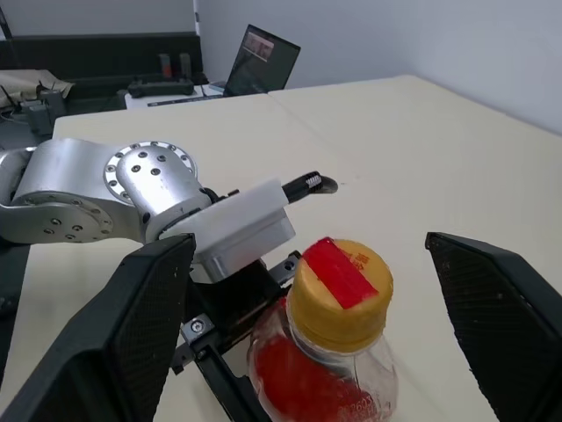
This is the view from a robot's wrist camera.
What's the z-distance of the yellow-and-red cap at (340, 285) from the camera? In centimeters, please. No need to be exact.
approximately 10 centimeters
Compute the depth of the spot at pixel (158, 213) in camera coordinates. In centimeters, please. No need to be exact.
approximately 19 centimeters
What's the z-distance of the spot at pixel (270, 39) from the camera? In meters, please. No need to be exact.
approximately 1.02 meters
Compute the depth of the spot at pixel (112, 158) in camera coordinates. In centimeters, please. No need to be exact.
approximately 21 centimeters
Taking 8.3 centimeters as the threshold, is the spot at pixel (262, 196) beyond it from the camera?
yes
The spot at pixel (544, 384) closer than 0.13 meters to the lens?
yes
